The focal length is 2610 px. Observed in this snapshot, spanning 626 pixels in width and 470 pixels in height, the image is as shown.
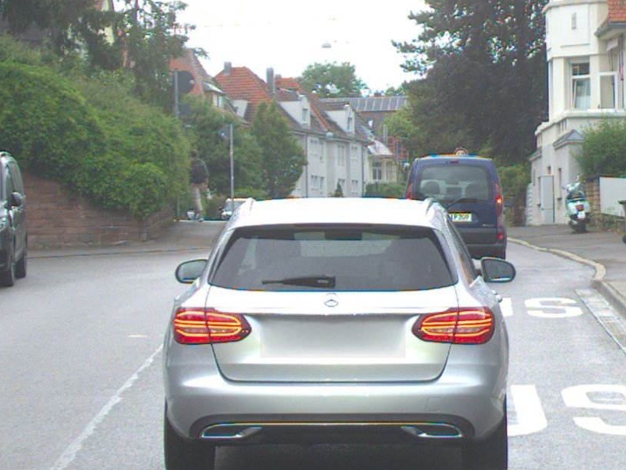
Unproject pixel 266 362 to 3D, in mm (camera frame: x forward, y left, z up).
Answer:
(12328, 218, -592)

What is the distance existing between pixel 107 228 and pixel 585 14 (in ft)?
81.7

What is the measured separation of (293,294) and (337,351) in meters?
0.35

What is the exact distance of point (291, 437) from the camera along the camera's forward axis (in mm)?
12343

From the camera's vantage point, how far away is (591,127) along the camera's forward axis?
71.7 meters

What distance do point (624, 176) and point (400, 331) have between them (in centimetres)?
5298

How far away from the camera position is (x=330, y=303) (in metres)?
12.4

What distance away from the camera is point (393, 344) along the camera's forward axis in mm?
12301

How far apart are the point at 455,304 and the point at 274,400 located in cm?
97

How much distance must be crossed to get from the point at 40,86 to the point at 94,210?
2817mm

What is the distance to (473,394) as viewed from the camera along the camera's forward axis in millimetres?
12265

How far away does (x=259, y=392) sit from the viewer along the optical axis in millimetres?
12306

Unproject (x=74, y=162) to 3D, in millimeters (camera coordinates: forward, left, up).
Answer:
(54122, 4913, 1491)

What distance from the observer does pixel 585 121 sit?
73656 millimetres

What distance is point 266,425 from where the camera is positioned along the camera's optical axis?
40.2 feet

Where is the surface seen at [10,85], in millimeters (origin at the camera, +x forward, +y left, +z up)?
(53917, 6213, 3058)

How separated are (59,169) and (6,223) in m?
18.0

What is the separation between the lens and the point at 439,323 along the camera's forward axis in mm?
12384
